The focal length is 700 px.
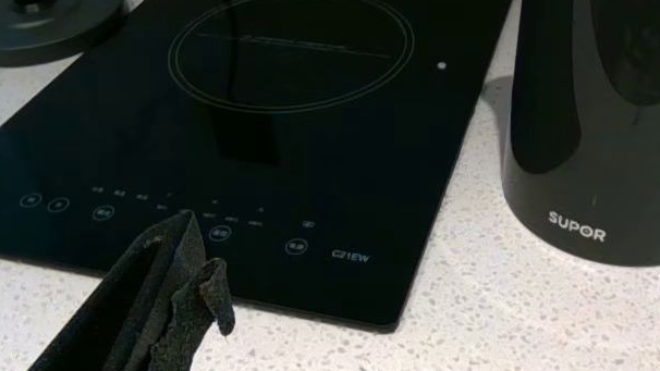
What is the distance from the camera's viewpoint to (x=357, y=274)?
37.6cm

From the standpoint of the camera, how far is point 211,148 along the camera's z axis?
1.558ft

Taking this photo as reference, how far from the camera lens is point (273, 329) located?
0.359 m

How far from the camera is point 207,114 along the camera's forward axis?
1.656 ft

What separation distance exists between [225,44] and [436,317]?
315 millimetres

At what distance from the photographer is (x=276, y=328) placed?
36.0 centimetres

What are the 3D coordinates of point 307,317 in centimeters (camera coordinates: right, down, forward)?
(-1.1, 6.8, 36.3)

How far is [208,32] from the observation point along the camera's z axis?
0.597 meters

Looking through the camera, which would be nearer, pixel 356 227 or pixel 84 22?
pixel 356 227

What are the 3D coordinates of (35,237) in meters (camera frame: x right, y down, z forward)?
(-0.164, 0.031, 0.425)

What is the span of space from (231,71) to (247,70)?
0.040 feet

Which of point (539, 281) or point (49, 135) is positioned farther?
point (49, 135)

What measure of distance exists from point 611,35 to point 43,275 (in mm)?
317

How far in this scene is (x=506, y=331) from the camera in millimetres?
342

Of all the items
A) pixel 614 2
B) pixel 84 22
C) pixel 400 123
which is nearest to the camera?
pixel 614 2

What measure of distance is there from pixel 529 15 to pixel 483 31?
0.752 ft

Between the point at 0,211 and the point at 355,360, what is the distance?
0.789 ft

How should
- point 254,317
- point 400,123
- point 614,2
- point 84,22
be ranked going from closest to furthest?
point 614,2 → point 254,317 → point 400,123 → point 84,22

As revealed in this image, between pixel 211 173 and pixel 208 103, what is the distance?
0.263ft

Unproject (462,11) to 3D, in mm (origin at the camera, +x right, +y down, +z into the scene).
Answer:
(111, -144, 594)

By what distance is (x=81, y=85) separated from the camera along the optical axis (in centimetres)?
55.0

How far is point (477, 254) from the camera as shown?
0.384 metres
